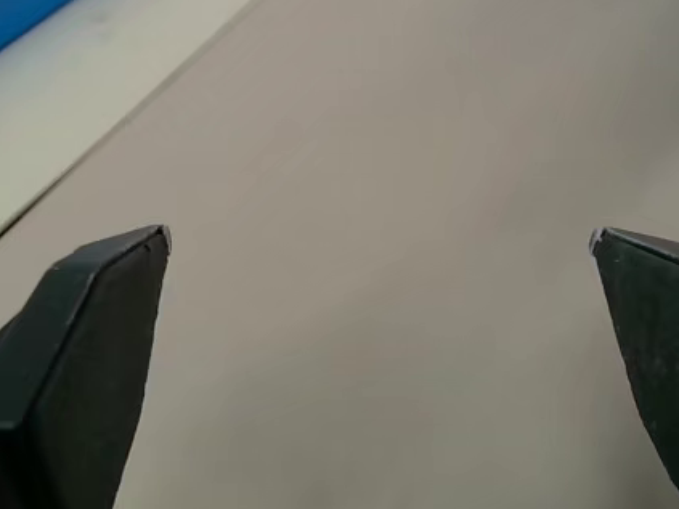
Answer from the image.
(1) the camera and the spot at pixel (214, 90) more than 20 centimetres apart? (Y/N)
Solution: Y
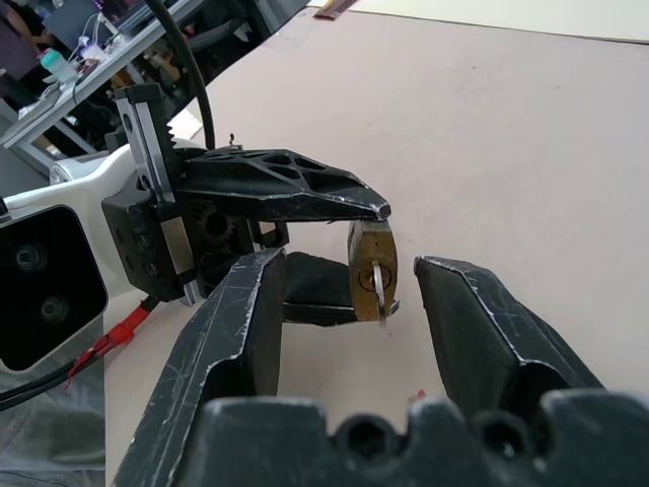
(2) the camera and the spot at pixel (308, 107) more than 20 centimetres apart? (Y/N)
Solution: Y
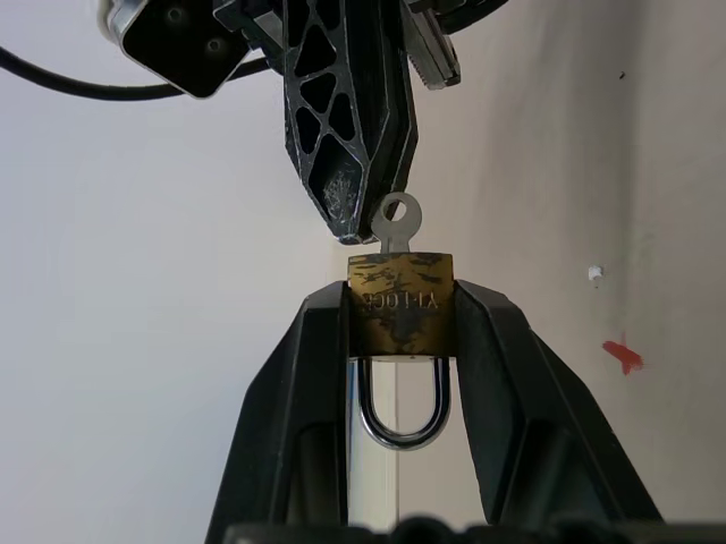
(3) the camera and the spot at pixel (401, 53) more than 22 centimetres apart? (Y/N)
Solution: N
